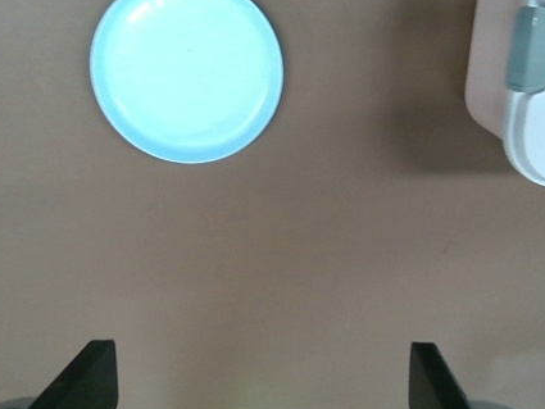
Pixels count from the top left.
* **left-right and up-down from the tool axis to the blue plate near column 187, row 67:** left: 10 centimeters / up: 15 centimeters
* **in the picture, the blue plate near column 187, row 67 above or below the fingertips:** above
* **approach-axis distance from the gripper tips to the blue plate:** 35 centimeters
